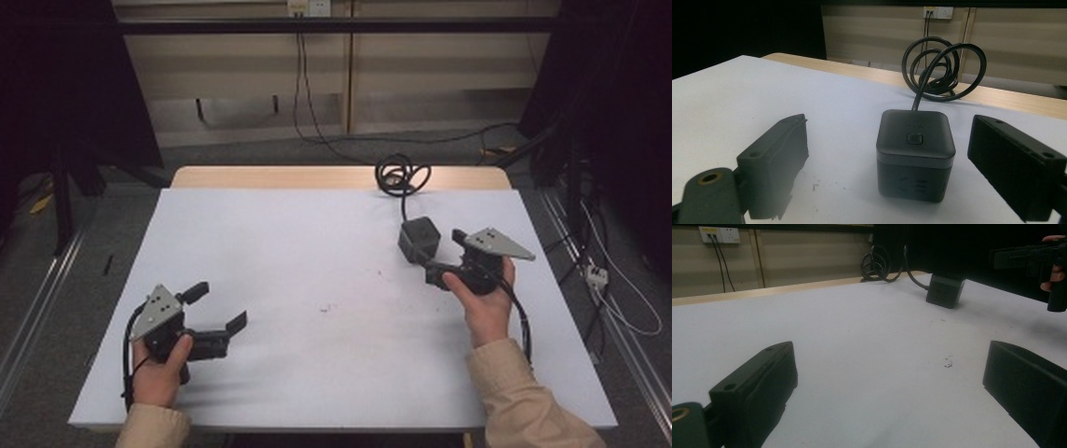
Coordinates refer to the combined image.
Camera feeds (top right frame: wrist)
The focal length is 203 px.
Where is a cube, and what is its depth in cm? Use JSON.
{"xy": [915, 154], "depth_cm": 14.7}
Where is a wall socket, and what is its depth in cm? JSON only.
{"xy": [935, 12], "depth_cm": 120.4}
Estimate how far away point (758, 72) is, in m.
0.443
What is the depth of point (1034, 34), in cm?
105.9
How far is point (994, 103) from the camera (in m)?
0.327
